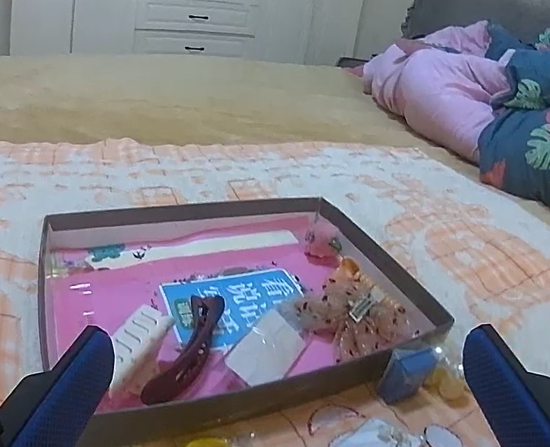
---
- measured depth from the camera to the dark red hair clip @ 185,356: 0.26 m
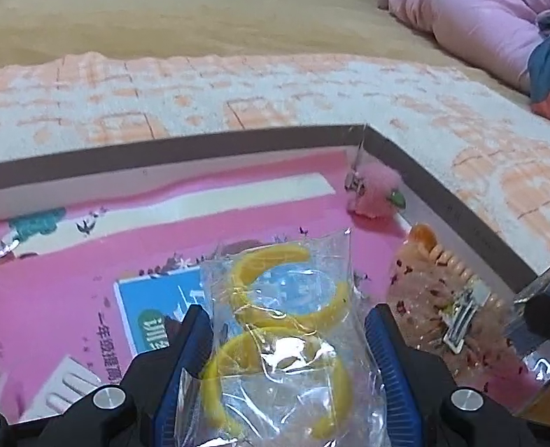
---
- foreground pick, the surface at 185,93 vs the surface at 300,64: the surface at 185,93
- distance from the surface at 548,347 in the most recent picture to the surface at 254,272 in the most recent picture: 0.13 m
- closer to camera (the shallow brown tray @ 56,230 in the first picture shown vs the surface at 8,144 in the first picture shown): the shallow brown tray @ 56,230 in the first picture shown
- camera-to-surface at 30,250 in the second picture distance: 0.21 m
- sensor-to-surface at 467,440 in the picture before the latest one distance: 0.25 m
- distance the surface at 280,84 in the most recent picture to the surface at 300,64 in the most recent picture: 0.11 m
